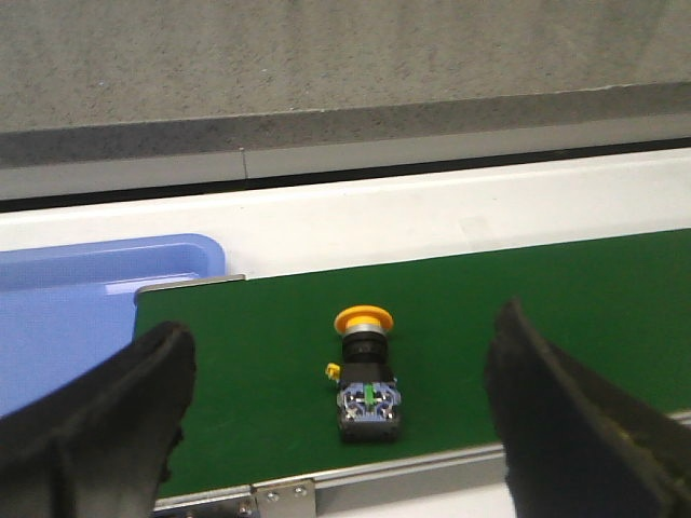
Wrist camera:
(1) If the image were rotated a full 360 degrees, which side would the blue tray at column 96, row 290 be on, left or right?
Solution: Left.
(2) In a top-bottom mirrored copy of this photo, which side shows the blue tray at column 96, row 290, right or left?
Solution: Left.
